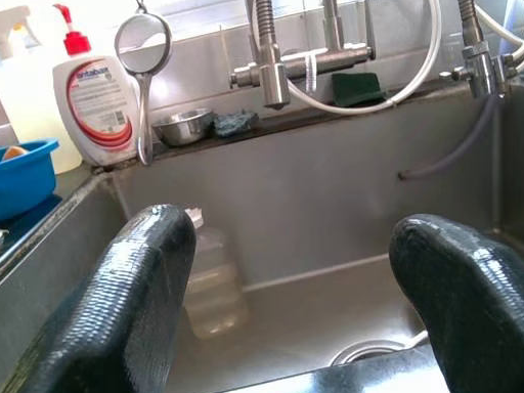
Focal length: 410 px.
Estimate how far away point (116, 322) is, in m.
0.058
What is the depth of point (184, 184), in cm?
53.9
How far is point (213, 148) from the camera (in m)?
0.527
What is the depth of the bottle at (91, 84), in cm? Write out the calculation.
True size ≈ 19.0 cm
Edges: (66, 7), (117, 162)
Size in the image = √((117 − 66)² + (162 − 7)²) = 163 px
Depth = focal length × true size / size in the image = 410 × 19.0 / 163 = 47.8 cm
